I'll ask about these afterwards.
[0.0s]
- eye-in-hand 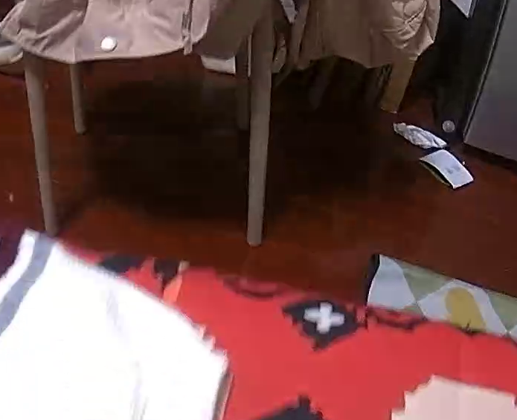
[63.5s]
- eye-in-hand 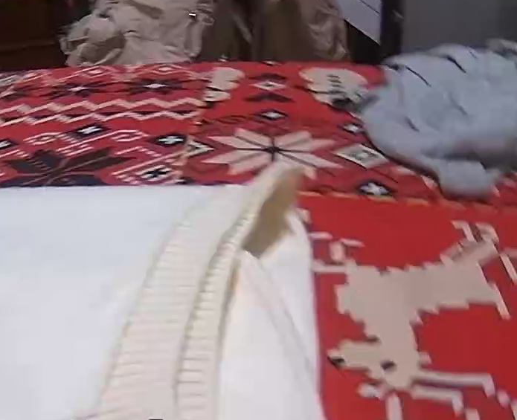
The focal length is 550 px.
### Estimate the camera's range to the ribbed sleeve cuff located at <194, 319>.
~20.0 centimeters

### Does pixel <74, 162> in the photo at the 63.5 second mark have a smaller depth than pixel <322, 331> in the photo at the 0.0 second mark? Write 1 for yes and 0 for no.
0

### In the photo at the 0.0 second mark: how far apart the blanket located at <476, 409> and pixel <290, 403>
~7.5 centimeters

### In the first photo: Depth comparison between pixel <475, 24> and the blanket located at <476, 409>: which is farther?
pixel <475, 24>

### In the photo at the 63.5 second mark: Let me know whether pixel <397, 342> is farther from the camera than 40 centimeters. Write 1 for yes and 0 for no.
0

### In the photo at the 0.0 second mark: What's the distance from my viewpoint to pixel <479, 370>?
~20.4 centimeters

